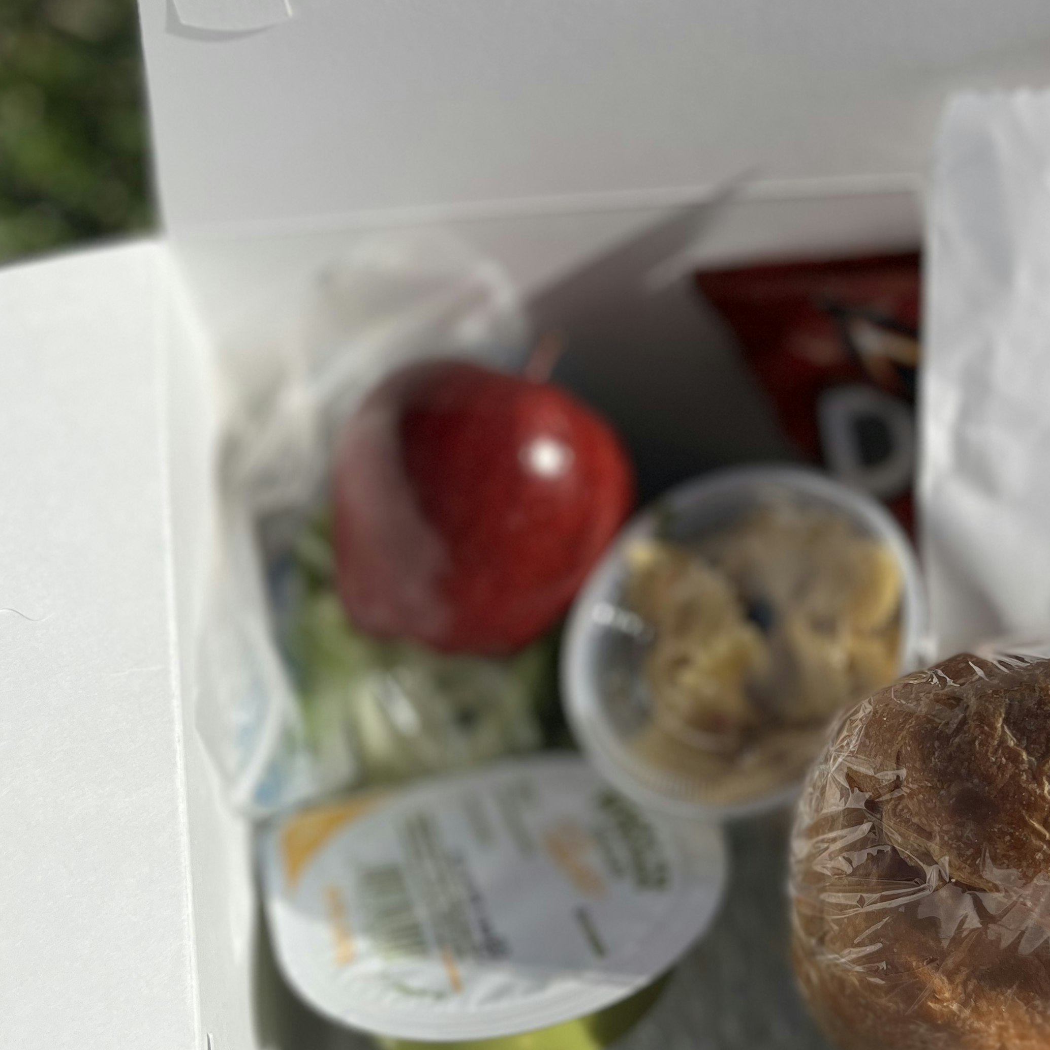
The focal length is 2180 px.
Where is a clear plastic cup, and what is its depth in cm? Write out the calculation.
Location: (628, 640)
Opposite edges: (589, 761), (831, 480)
Apparent size = sqrt((831 - 589)^2 + (761 - 480)^2) = 371 px
Real size ≈ 8.3 cm
Depth = focal length * real size / apparent size = 2180 * 8.3 / 371 = 48.8 cm
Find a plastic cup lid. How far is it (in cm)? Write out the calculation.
Location: (484, 899)
Opposite edges: (269, 919), (722, 879)
Apparent size = sqrt((722 - 269)^2 + (919 - 879)^2) = 455 px
Real size ≈ 9.6 cm
Depth = focal length * real size / apparent size = 2180 * 9.6 / 455 = 46.0 cm
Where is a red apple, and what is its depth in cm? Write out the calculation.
Location: (472, 507)
Opposite edges: (340, 589), (605, 425)
Apparent size = sqrt((605 - 340)^2 + (589 - 425)^2) = 312 px
Real size ≈ 6.9 cm
Depth = focal length * real size / apparent size = 2180 * 6.9 / 312 = 48.2 cm
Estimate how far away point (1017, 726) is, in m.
0.359
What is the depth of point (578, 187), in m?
0.488
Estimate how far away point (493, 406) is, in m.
0.476
